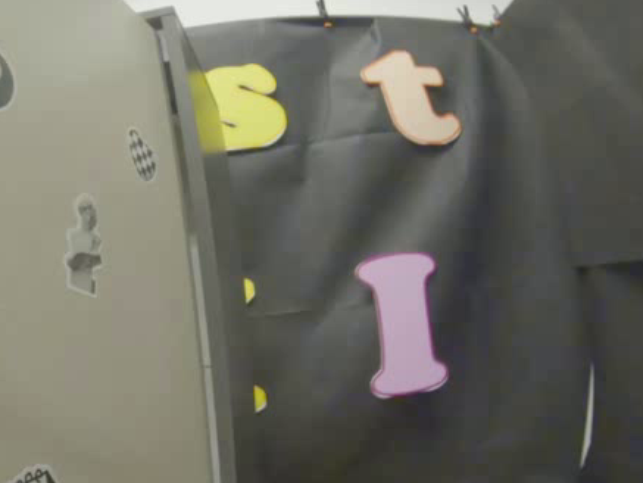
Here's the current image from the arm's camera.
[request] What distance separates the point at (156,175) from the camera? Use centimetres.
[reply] 39.9 cm
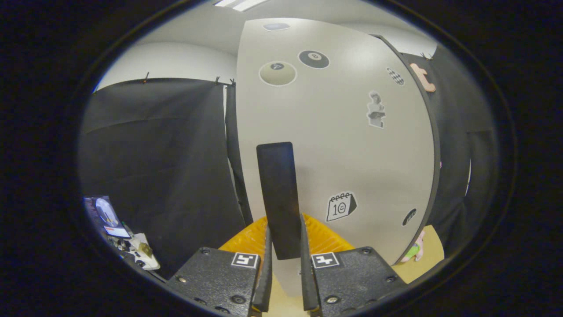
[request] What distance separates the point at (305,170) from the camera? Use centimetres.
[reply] 17.7 cm
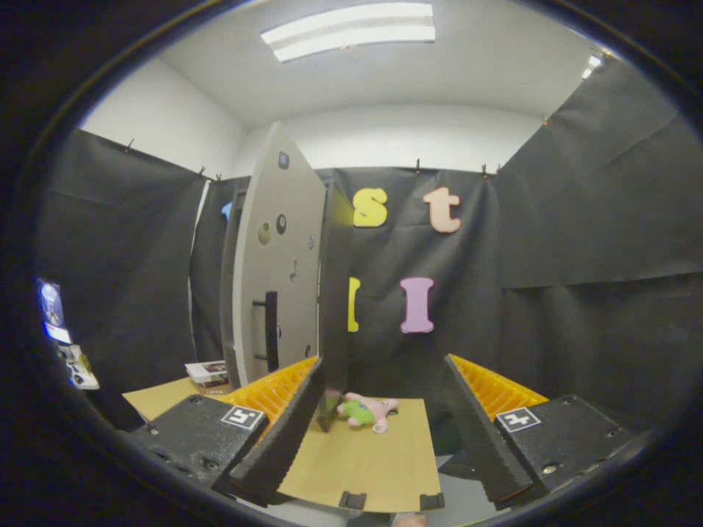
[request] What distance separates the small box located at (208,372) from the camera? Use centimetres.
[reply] 85.6 cm
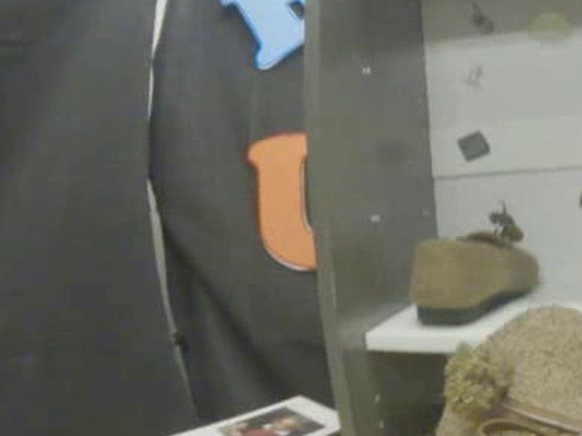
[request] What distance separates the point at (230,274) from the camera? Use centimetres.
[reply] 112.2 cm
